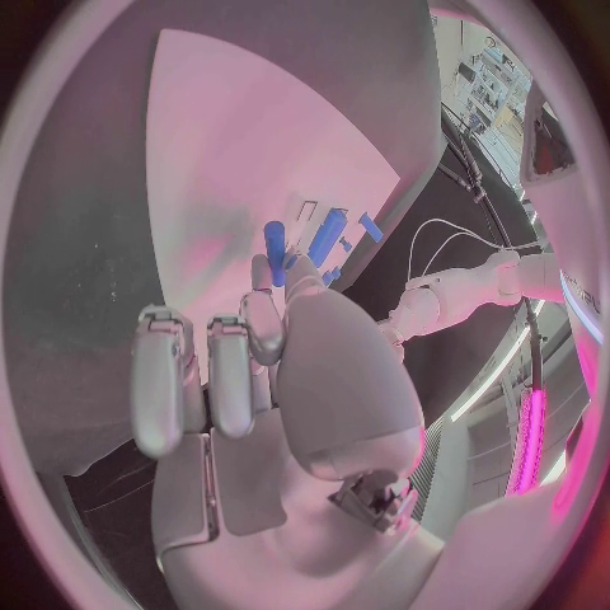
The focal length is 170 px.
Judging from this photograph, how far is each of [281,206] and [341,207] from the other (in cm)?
10.5

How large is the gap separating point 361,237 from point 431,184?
1.625 ft

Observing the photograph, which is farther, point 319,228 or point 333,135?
point 319,228

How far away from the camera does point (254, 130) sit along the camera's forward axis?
7.8 cm

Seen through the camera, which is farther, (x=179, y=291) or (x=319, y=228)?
(x=319, y=228)

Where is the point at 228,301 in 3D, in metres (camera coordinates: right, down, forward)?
(-0.079, -0.002, 0.183)

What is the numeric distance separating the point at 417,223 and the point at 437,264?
161 millimetres

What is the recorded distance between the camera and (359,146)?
0.144 m

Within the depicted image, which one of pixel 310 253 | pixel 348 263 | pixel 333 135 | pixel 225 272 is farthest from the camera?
pixel 348 263

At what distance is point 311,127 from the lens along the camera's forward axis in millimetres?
99

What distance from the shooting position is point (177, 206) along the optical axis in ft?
0.254

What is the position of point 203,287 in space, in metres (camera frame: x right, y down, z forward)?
(-0.085, -0.012, 0.140)

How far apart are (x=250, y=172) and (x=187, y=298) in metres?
0.099

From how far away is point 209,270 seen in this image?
0.130 m

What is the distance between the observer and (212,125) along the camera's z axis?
0.202ft

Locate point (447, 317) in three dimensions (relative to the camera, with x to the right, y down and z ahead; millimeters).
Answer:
(337, 23, 301)

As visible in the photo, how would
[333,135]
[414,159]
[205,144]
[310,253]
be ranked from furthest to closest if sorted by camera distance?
[414,159], [310,253], [333,135], [205,144]

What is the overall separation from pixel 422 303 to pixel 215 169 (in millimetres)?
402

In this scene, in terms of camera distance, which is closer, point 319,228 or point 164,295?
point 164,295

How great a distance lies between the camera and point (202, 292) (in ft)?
0.470

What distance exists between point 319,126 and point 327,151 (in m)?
0.026

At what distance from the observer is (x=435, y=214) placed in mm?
522

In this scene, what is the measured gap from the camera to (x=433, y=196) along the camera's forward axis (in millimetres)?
507
